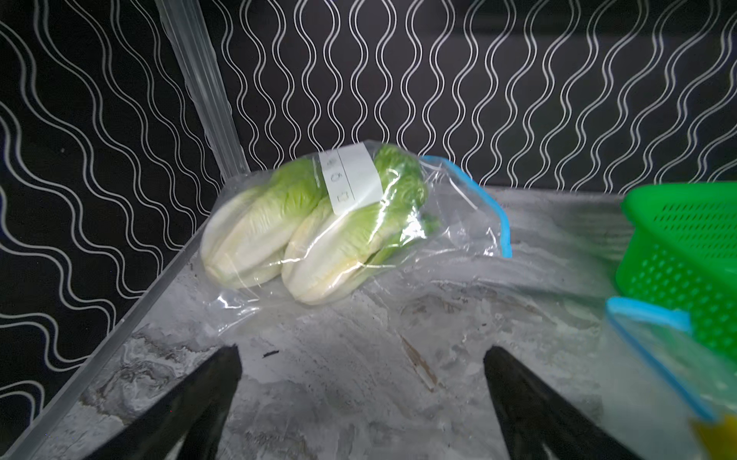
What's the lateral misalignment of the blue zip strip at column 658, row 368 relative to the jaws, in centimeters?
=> Approximately 26.8 cm to the right.
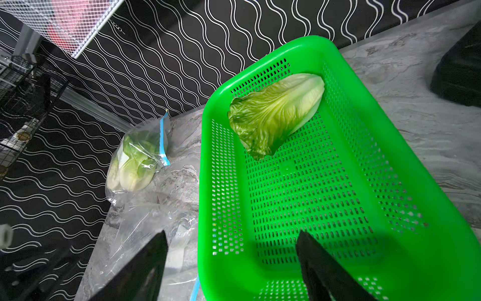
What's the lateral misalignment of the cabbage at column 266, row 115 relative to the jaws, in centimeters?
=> Approximately 4.9 cm to the right.
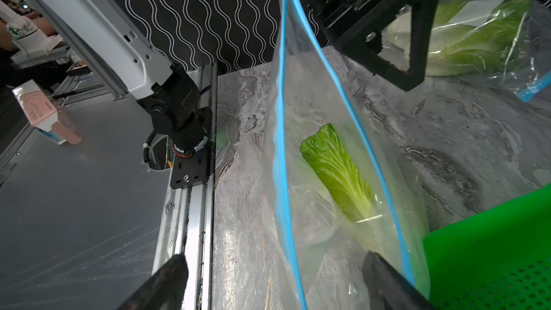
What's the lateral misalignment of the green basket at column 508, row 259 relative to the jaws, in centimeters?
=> Approximately 26.2 cm to the right.
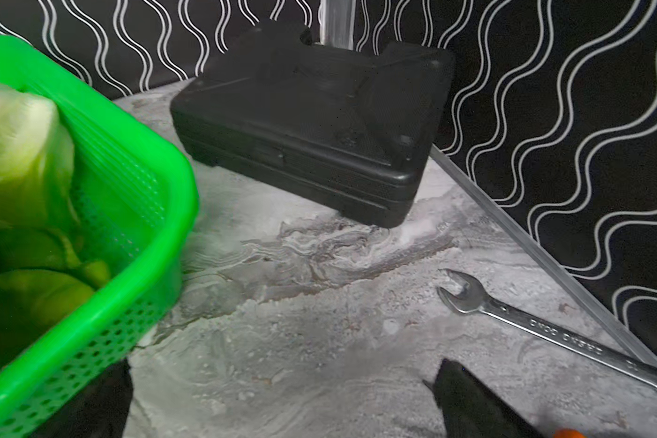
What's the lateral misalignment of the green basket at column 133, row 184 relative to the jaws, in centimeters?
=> Approximately 12.6 cm to the left.
